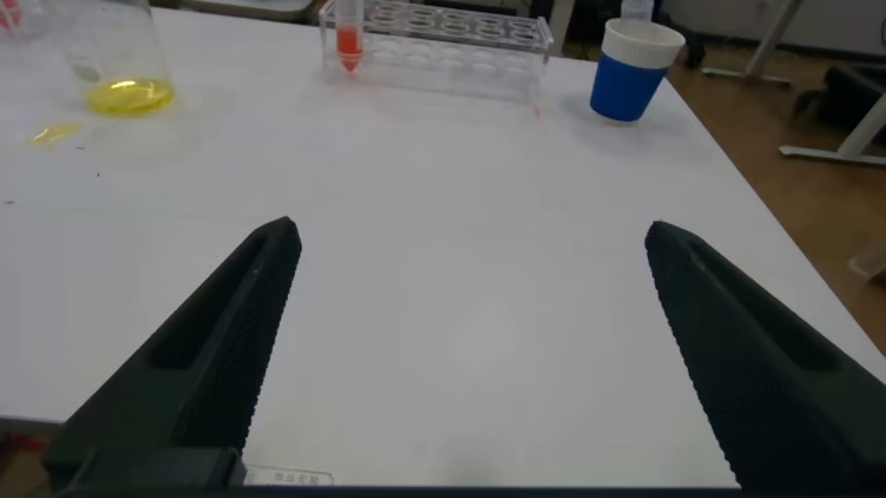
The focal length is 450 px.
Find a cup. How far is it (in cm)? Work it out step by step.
Pixel: (641, 43)
Opposite edges: (599, 64), (662, 77)
Size in pixels = √((662 − 599)² + (77 − 64)²) = 64 px
Real size ≈ 6.4 cm
Distance = focal length × real size ÷ size in pixels = 450 × 6.4 ÷ 64 = 45.0 cm
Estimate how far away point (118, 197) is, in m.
0.33
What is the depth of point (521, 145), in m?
0.44
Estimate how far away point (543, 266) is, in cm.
32.6
